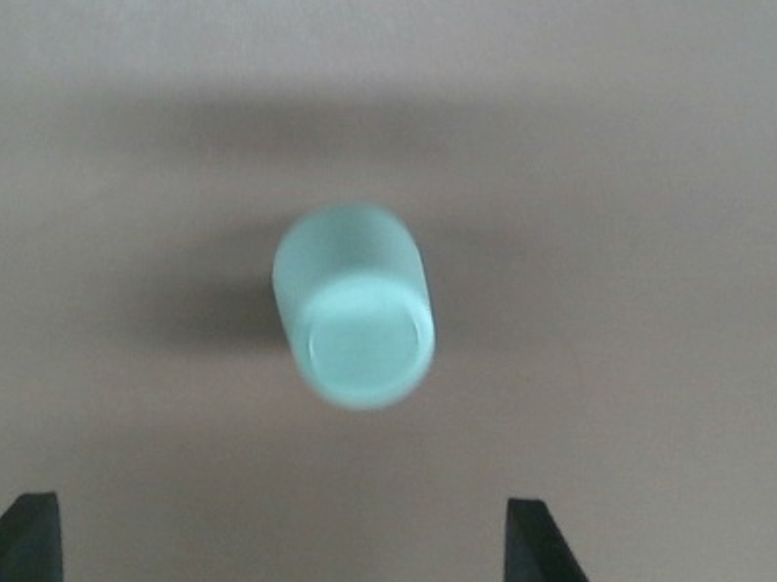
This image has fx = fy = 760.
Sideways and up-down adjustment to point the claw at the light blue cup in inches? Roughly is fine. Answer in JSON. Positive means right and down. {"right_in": 1, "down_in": -1}
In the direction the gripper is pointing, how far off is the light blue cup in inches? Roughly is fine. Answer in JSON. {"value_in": 5}
